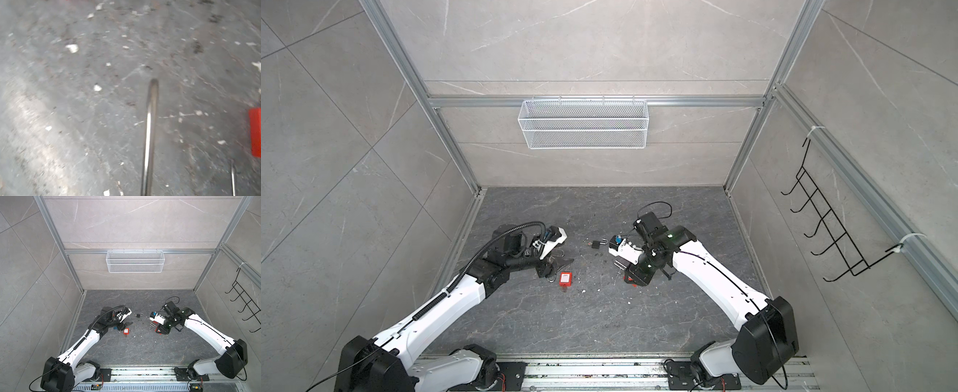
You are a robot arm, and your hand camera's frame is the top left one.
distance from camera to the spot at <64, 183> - 23.2 centimeters
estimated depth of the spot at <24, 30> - 25.6 centimeters
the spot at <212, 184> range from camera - 23.0 centimeters
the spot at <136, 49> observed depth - 25.0 centimeters
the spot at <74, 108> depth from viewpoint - 24.3 centimeters
